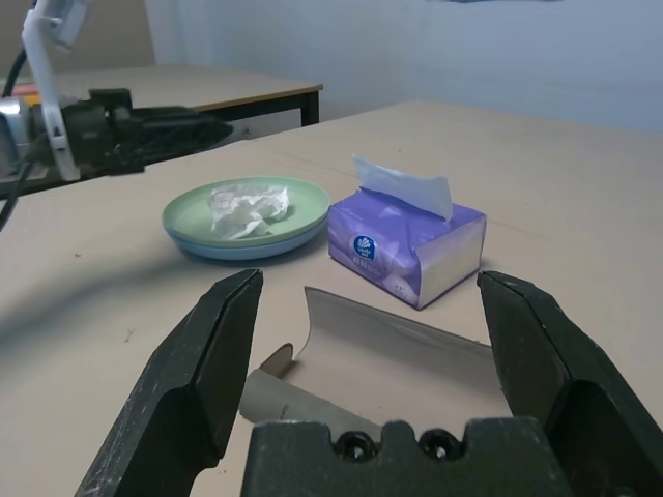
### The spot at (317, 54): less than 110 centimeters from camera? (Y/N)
N

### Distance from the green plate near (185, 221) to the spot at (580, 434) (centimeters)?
roughly 44.1 centimeters

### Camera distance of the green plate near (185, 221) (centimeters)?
roughly 46.0 centimeters

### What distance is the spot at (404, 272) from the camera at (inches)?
roughly 13.3 inches

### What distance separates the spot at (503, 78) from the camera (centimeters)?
roughly 133.6 centimeters

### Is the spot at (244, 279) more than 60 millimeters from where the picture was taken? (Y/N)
Y

